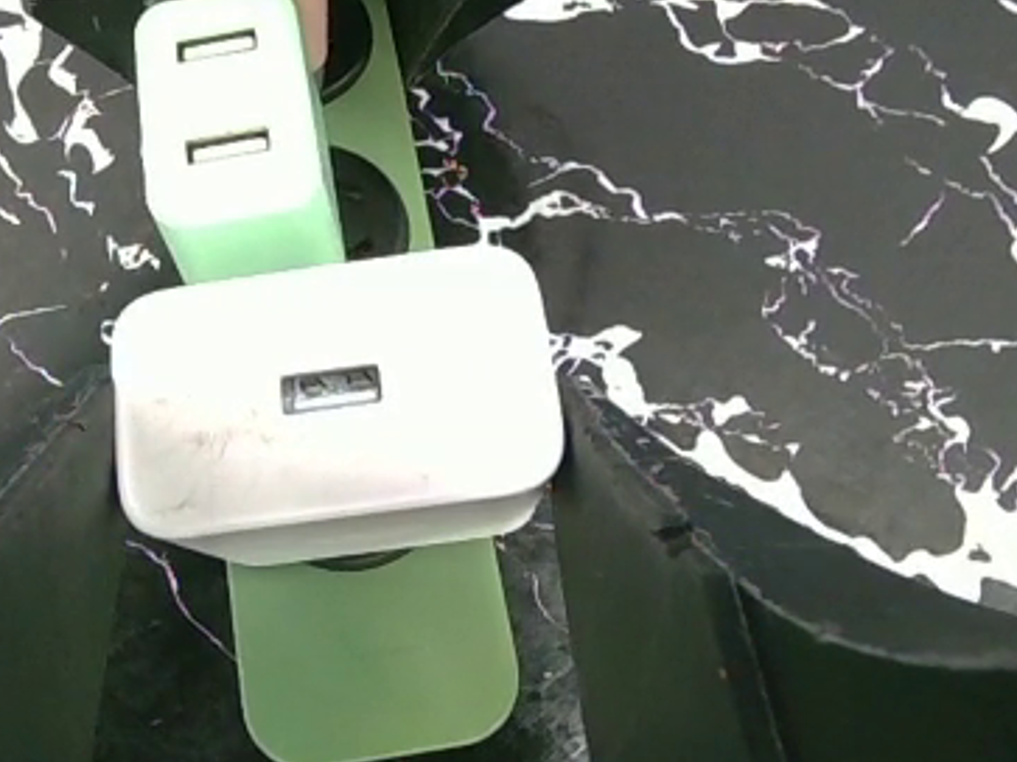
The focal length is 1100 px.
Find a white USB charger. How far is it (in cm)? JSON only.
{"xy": [329, 390], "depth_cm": 13.1}
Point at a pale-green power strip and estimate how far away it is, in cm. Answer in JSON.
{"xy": [385, 701], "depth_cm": 17.6}
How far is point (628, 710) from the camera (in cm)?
10.3
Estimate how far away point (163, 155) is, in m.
0.161
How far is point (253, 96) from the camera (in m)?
0.165
